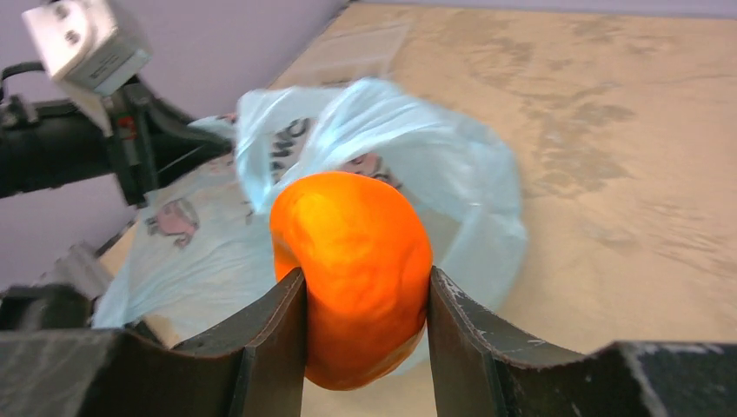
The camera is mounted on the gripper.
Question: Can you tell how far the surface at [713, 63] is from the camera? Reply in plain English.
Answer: The distance from the camera to the surface at [713, 63] is 42.5 cm.

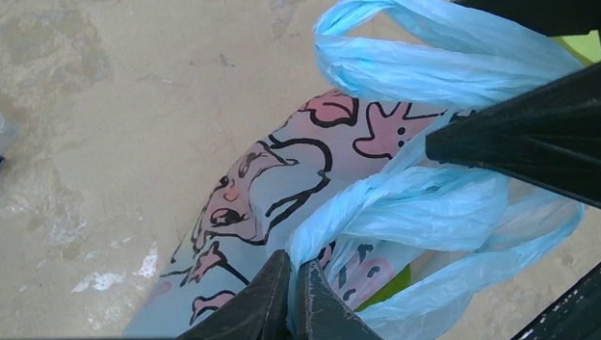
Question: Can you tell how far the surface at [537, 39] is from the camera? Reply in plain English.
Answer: The distance from the camera to the surface at [537, 39] is 15.7 cm.

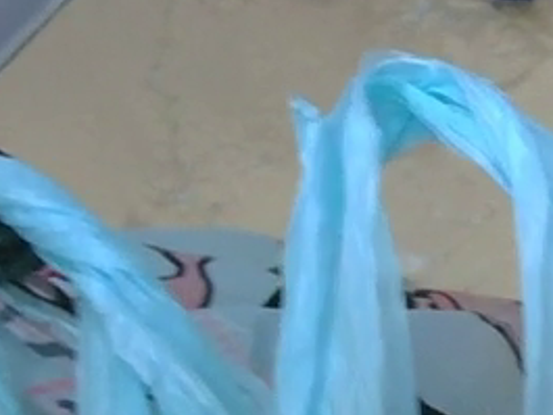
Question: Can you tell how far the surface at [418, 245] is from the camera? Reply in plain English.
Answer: The distance from the camera to the surface at [418, 245] is 40.8 cm.

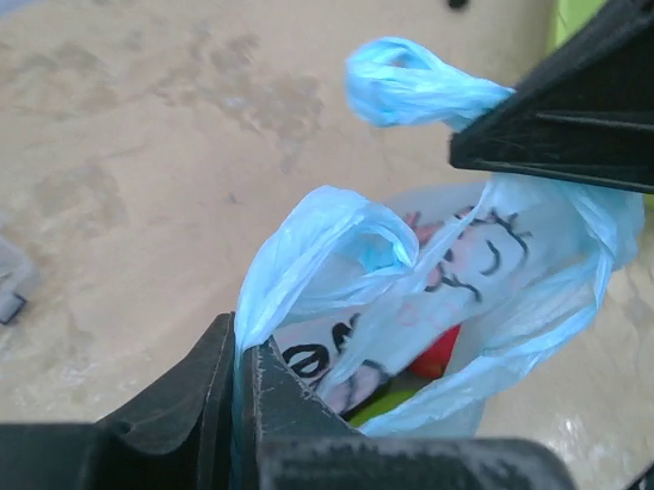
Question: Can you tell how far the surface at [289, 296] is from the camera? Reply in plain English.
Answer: The distance from the camera to the surface at [289, 296] is 12.8 cm.

